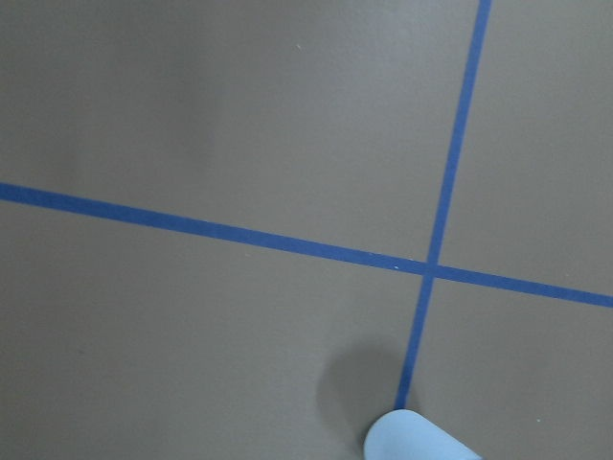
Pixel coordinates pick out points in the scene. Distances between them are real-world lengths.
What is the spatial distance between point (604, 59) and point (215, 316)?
375 mm

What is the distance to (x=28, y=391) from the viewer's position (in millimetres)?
288

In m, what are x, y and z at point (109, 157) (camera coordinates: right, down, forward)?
(-0.125, -0.047, 0.283)

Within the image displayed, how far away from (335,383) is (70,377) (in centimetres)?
18.6

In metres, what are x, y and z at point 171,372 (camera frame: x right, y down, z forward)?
(-0.093, 0.097, 0.309)

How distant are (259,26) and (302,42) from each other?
3.1 cm

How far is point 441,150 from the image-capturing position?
13.36 inches

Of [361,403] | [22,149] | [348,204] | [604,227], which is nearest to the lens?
[22,149]

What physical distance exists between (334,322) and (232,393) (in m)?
0.090

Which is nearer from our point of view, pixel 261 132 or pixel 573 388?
pixel 261 132

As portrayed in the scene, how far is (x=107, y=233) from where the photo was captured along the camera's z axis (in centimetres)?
28.8

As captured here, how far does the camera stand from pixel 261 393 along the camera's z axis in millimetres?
327

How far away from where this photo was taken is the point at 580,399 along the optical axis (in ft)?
1.323

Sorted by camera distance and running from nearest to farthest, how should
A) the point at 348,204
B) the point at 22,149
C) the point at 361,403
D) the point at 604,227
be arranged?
the point at 22,149 → the point at 348,204 → the point at 361,403 → the point at 604,227

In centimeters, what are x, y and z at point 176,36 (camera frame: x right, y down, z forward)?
(-8.3, -12.5, 28.4)

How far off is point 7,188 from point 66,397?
14.0 cm

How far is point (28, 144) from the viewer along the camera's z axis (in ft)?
0.888

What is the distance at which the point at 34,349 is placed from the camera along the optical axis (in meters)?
0.285

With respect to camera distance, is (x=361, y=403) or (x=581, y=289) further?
(x=581, y=289)

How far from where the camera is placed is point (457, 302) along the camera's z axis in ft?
1.177

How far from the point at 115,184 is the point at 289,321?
0.498 ft

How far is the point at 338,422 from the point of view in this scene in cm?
34.5

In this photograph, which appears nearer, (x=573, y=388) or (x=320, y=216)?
(x=320, y=216)
